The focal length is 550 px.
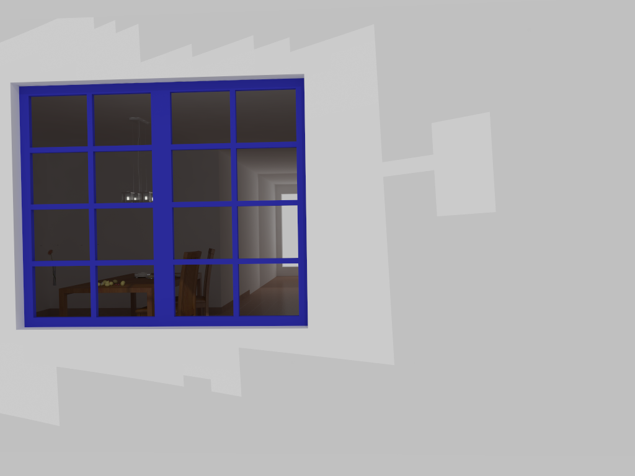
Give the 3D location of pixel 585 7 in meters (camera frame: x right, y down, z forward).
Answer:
(1.46, -1.26, 2.99)

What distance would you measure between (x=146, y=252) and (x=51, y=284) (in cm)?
159

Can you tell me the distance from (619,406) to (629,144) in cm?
144

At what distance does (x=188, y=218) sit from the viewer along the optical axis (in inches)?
331

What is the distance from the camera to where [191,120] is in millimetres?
6113

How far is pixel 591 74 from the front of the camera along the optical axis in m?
3.00

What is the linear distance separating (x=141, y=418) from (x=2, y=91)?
205cm

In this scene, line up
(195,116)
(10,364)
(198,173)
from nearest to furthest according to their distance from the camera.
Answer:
(10,364)
(195,116)
(198,173)

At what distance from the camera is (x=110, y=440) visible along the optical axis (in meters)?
3.18

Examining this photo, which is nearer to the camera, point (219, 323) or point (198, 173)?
point (219, 323)

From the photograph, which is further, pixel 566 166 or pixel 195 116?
pixel 195 116

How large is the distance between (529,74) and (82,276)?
7439mm

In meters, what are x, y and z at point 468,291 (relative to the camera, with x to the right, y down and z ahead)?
(0.84, 0.30, 3.05)

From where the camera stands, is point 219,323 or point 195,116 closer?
point 219,323

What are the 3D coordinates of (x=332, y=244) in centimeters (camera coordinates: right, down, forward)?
(9, 4, 309)

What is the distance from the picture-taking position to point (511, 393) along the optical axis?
10.0 ft

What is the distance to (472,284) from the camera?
120 inches

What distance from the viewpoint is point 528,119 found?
302 cm

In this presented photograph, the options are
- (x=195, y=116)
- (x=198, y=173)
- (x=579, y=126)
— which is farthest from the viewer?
(x=198, y=173)

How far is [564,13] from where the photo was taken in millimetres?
2998

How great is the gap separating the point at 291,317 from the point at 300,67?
4.67 feet

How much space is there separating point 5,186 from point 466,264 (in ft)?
8.76

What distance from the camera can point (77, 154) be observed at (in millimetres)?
8474
